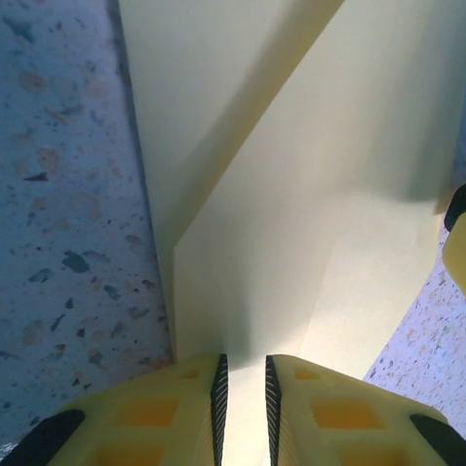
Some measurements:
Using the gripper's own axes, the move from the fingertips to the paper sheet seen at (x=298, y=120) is 1.1 cm to the right, 5.7 cm up and 1.6 cm forward.
